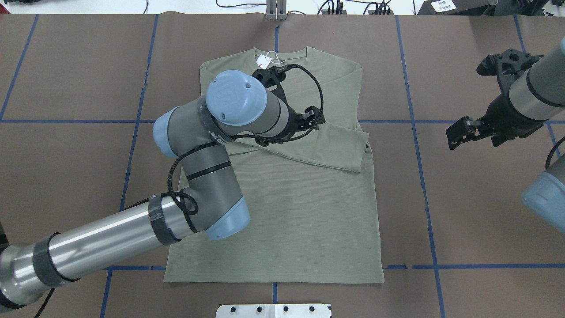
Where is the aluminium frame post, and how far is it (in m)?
(276, 9), 0.991 m
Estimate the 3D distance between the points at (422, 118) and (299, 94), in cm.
36.9
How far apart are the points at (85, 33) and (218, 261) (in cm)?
85.0
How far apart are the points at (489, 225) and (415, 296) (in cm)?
27.8
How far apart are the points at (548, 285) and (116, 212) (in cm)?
109.9
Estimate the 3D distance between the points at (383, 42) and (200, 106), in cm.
77.0
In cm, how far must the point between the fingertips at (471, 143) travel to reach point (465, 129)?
11.7
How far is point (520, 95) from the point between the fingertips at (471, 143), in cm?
19.7
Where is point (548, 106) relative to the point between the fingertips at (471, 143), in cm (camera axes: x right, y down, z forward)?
-1.8, -4.3, -20.6
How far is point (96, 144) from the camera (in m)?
0.864
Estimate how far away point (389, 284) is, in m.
0.744
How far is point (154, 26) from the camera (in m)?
1.020
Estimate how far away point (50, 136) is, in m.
0.870
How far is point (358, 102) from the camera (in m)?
0.919
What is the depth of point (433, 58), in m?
0.983
